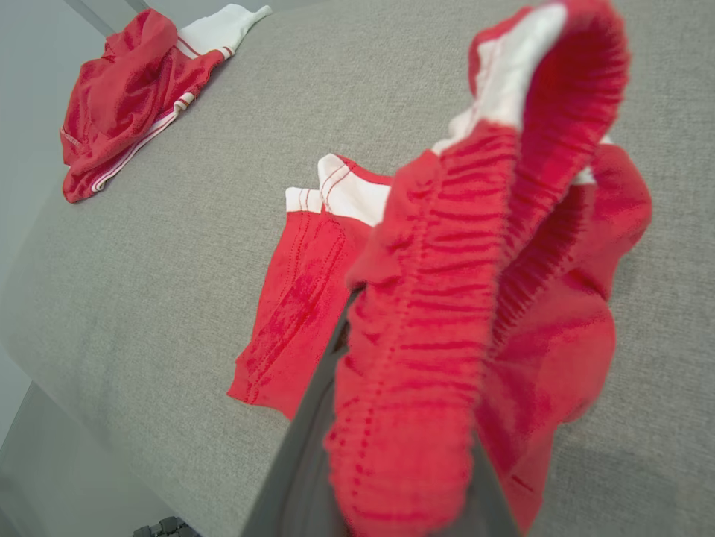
The point at (289, 97) sits 31.2 cm from the camera.
By my estimate, the point at (79, 201) is 43.2 cm from the camera.
From the lens, the point at (157, 113) is about 39.4 cm away.
Comparing the point at (691, 363) with the point at (25, 413), the object at greater depth is the point at (25, 413).
distance from the point at (289, 97) to the point at (293, 252) is roughly 15.7 cm
